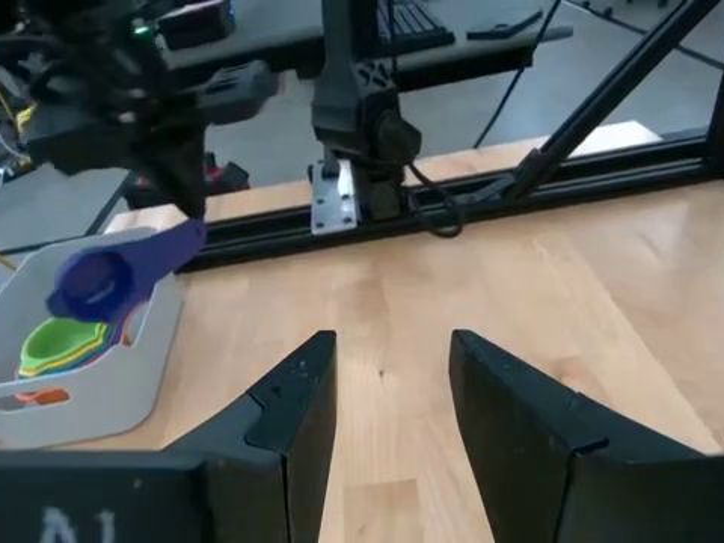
Question: What three-part shift, in the hand's frame, reaches the light grey plastic basket at <103, 395>?
Answer: 18.9 centimeters left, 14.8 centimeters down and 20.6 centimeters forward

